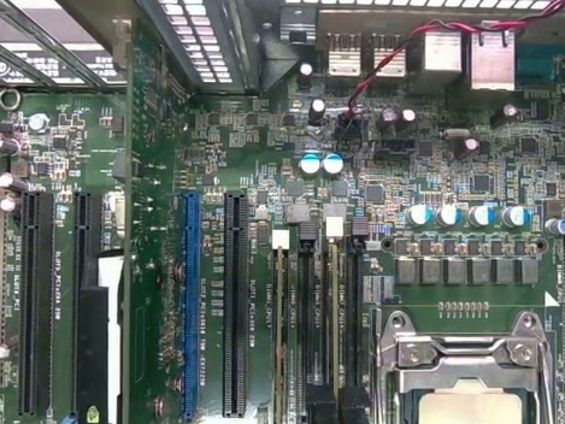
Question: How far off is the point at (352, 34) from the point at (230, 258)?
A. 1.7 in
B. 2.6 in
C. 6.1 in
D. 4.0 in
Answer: D

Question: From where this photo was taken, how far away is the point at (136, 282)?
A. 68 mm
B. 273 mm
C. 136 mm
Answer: C

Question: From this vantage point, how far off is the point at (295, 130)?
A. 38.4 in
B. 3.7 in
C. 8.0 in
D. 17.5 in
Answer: C

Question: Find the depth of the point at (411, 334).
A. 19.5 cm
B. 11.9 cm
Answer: A

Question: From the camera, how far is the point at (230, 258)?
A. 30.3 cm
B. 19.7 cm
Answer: B

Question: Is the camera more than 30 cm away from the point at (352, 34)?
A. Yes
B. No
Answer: B

